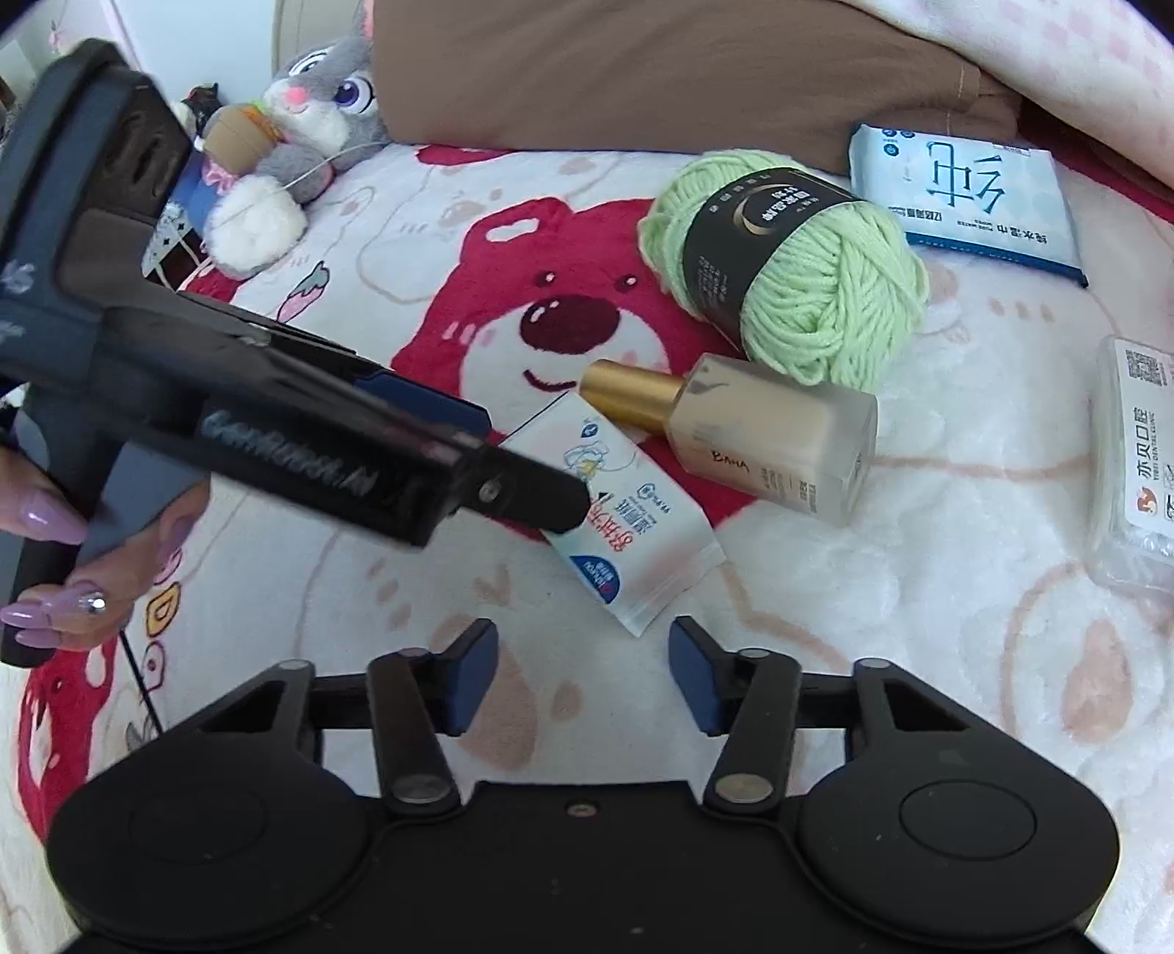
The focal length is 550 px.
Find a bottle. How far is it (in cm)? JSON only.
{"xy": [739, 425], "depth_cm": 16.5}
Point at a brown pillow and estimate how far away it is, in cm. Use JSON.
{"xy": [478, 74], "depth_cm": 36.1}
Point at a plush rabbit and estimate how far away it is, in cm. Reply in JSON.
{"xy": [320, 100], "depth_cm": 45.9}
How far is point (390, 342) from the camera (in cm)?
30.7
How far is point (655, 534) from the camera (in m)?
0.164
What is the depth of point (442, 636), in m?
0.186
